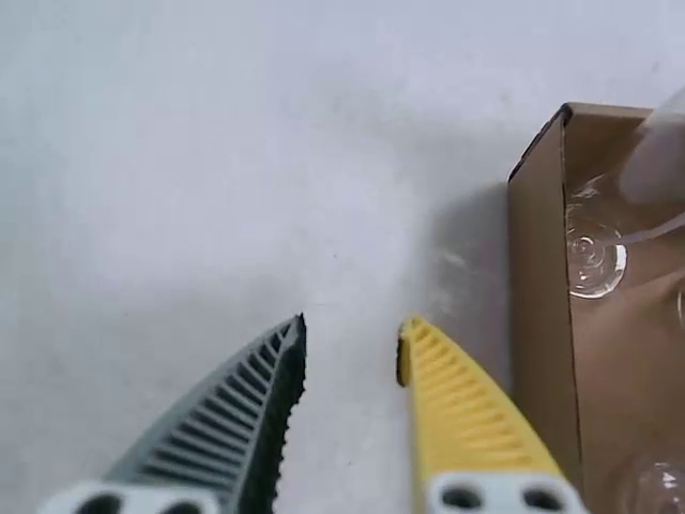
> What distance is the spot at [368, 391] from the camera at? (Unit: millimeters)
175 mm
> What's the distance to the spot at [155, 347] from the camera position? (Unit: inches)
7.0 in
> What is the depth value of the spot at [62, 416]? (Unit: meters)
0.167 m
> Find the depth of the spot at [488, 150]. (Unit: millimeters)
213 mm
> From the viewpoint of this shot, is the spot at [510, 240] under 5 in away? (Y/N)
N
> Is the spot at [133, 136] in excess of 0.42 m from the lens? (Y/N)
N
